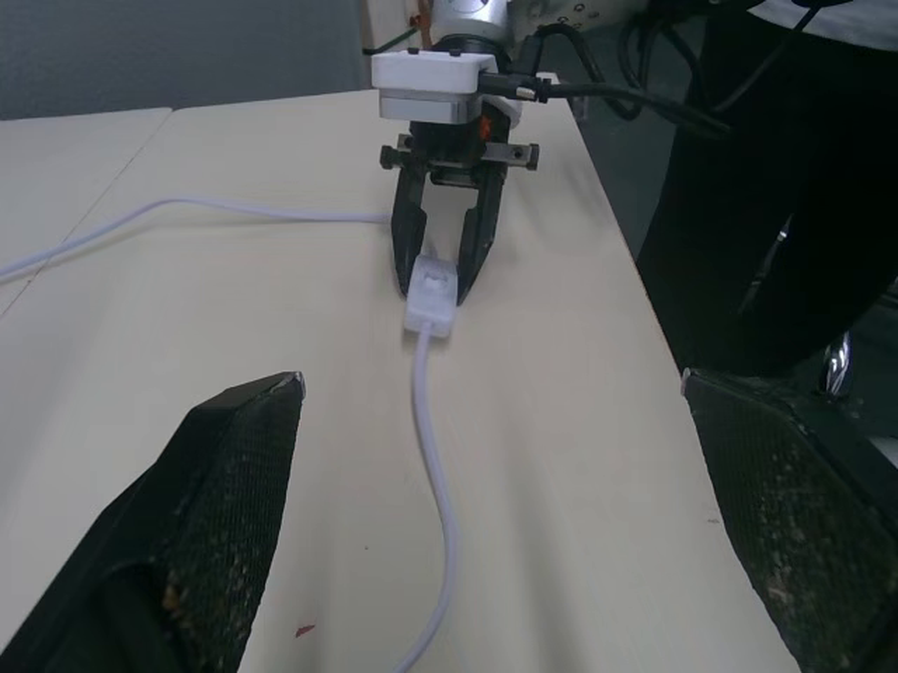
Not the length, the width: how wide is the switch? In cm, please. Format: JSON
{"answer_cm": 2.5}

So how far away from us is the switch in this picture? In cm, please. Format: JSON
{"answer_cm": 28.6}

